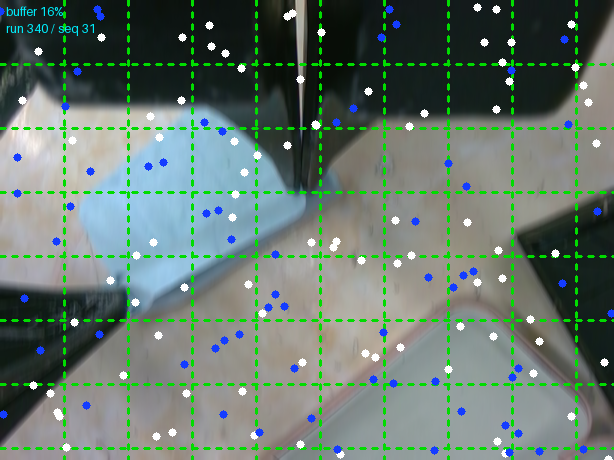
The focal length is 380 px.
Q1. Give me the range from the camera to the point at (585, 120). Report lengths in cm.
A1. 14.1

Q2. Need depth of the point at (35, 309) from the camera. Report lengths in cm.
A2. 15.4

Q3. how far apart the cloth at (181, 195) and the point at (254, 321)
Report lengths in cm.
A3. 7.3

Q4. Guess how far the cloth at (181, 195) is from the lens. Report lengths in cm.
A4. 18.9

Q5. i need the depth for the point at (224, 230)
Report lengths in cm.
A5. 17.2

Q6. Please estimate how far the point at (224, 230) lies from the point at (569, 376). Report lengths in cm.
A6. 15.8

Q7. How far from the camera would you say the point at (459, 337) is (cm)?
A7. 15.9

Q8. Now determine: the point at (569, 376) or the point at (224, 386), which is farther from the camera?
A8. point at (224, 386)

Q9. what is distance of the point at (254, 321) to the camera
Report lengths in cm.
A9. 18.8

